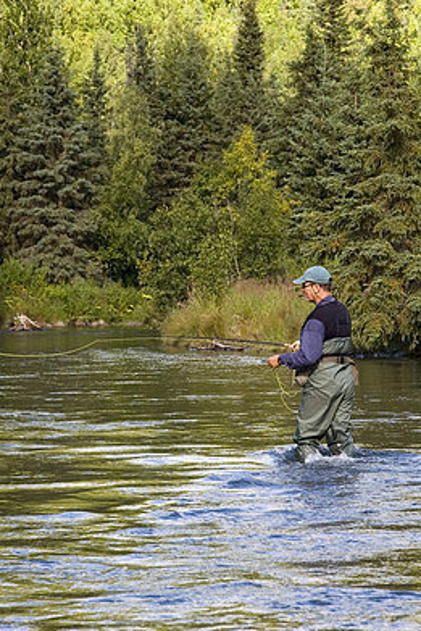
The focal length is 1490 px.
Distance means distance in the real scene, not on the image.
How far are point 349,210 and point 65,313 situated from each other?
31305mm

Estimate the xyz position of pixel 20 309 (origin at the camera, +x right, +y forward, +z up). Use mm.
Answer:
(-8357, 65261, 286)

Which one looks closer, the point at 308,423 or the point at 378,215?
the point at 308,423

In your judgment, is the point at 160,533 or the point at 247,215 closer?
the point at 160,533

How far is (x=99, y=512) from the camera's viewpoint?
11.2 meters

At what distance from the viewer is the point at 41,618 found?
24.0 ft

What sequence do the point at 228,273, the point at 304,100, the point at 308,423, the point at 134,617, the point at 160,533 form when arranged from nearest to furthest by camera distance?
the point at 134,617
the point at 160,533
the point at 308,423
the point at 228,273
the point at 304,100

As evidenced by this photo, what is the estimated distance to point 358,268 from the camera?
1450 inches

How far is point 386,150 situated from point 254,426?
19467mm

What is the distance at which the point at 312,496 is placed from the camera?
11.8 m

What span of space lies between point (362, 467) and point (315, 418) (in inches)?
24.0

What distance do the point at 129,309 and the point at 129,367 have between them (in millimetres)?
39638

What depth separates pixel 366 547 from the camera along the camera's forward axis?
9.34m

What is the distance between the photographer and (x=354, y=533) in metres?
9.93

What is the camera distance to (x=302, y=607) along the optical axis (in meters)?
7.51

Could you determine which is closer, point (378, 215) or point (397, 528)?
point (397, 528)

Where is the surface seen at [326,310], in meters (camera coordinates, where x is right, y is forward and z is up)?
(1.07, 13.72, 0.04)

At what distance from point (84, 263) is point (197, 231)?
28.5 meters

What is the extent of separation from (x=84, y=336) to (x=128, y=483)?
37852 millimetres

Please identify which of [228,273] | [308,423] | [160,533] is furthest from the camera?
[228,273]

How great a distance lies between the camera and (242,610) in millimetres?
7434

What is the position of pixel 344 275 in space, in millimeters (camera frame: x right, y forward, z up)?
(3308, 36993, 995)

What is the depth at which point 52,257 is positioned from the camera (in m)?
77.2
